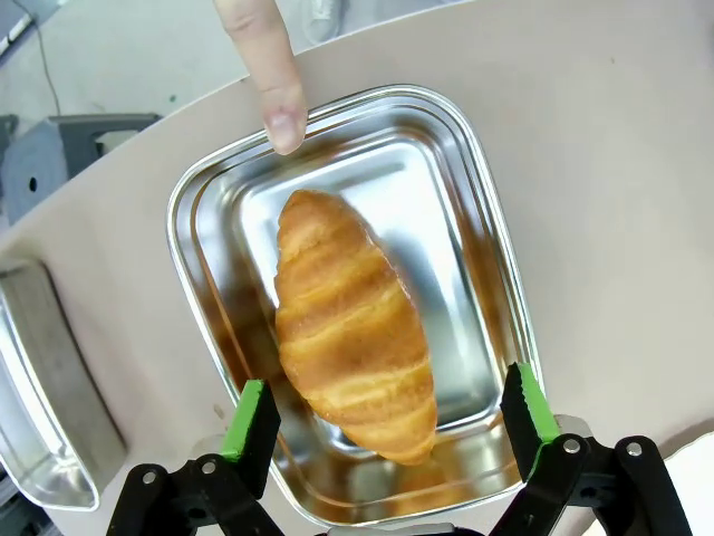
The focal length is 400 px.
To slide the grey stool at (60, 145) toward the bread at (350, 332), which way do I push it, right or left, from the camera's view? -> right
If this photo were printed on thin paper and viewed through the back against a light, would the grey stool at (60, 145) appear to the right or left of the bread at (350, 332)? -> right
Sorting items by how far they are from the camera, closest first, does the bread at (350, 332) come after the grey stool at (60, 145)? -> no
